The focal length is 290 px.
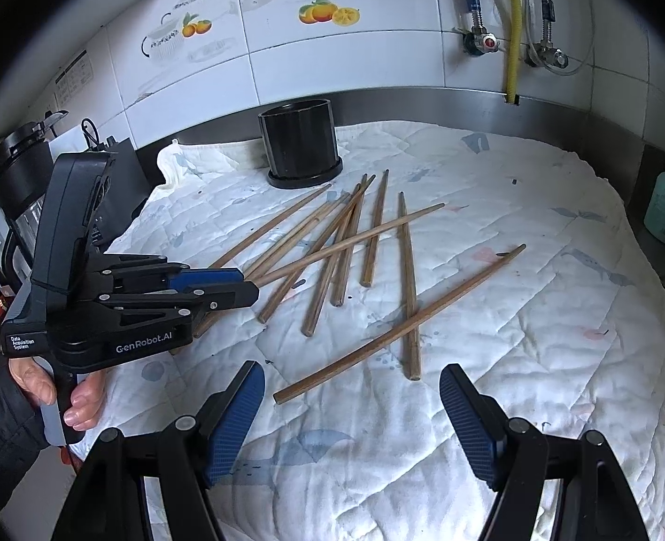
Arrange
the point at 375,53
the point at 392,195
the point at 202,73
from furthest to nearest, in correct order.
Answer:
the point at 202,73, the point at 375,53, the point at 392,195

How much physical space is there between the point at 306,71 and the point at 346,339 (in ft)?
1.508

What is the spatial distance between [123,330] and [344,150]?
444 mm

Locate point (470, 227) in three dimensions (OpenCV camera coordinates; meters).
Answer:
(0.138, -0.045, 0.265)

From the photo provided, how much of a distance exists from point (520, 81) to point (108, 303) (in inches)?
24.75

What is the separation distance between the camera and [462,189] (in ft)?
1.074

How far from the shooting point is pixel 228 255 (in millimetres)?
290

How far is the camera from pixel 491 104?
38.1cm

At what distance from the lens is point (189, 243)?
330mm

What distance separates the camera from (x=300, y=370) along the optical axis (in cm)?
17.6

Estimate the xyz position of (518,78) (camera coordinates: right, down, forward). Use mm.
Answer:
(324, -354, 352)

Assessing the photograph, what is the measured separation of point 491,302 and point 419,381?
3.34 inches

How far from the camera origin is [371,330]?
0.192m

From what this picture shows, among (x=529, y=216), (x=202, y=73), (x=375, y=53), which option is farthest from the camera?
(x=202, y=73)

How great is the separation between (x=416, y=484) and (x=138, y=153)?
0.716m

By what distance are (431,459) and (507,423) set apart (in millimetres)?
77

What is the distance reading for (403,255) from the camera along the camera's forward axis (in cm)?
24.4

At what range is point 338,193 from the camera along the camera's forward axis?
358mm

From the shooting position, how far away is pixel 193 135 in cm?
48.0

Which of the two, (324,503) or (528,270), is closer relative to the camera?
(324,503)

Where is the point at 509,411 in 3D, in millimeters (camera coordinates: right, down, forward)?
(98, 78, 125)

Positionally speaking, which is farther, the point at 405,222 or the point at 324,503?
the point at 405,222

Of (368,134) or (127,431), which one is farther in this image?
(368,134)
